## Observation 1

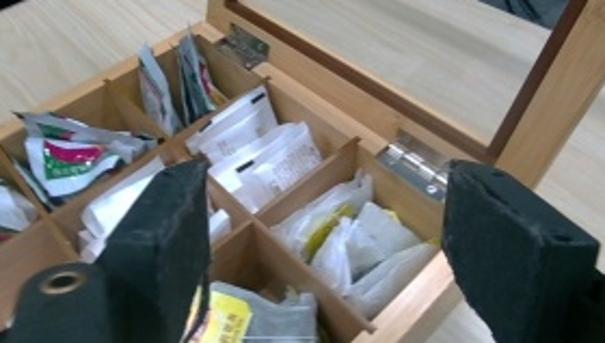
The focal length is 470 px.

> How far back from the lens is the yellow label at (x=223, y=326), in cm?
~19.4 centimeters
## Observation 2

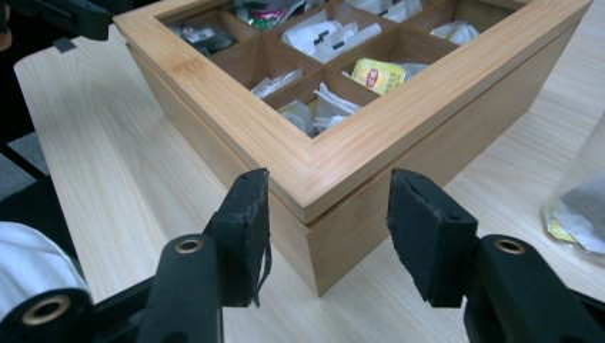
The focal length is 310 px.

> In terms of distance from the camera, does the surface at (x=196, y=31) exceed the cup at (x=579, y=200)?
yes
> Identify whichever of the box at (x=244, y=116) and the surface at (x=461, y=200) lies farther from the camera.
the surface at (x=461, y=200)
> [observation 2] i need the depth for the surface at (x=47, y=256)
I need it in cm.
~24.7 centimeters
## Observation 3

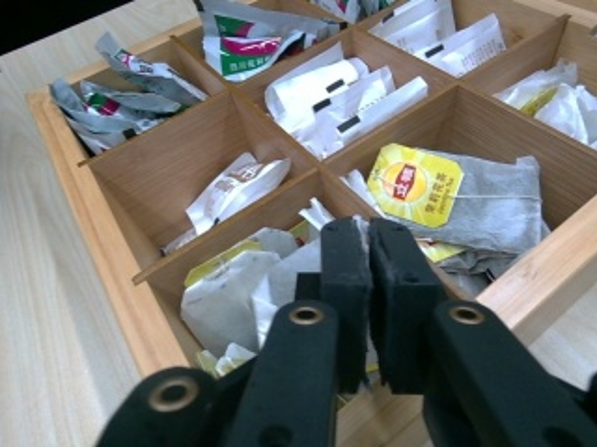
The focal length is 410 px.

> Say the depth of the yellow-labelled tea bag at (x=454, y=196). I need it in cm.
~14.2 centimeters
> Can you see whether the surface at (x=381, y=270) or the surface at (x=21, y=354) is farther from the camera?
the surface at (x=21, y=354)
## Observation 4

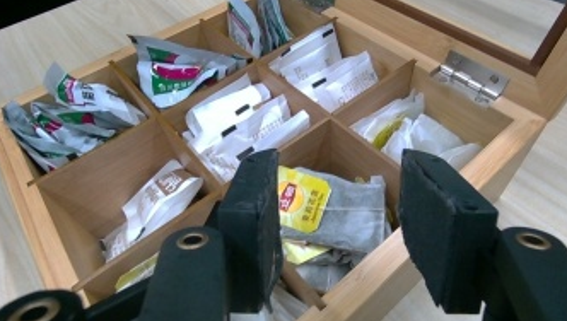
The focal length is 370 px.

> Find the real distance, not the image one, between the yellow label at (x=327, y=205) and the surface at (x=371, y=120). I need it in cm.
~6.3 centimeters
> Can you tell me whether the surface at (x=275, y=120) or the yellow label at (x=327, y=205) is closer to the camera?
the yellow label at (x=327, y=205)
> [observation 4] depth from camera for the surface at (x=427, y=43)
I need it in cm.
~22.1 centimeters
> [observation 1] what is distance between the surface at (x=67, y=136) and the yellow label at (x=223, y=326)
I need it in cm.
~14.0 centimeters
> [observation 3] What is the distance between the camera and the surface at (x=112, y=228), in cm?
~14.4 centimeters
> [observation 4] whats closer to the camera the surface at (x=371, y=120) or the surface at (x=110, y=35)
the surface at (x=371, y=120)
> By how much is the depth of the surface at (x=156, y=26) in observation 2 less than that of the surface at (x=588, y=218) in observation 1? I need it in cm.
8.3 centimeters
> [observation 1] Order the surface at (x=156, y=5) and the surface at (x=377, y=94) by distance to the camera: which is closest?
the surface at (x=377, y=94)
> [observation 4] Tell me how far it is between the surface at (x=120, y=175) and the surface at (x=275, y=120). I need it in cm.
~9.5 centimeters
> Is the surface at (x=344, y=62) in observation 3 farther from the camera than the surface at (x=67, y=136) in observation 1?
no
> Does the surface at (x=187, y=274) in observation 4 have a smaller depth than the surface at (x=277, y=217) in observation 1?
yes
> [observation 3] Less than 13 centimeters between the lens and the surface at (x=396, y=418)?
yes
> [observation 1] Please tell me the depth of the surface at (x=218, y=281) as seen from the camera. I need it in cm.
~21.6 centimeters
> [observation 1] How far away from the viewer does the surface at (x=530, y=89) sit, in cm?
~18.7 centimeters
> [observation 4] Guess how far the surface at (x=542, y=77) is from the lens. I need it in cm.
~18.0 centimeters
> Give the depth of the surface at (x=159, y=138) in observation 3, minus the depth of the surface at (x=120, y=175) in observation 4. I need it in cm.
-4.2 centimeters
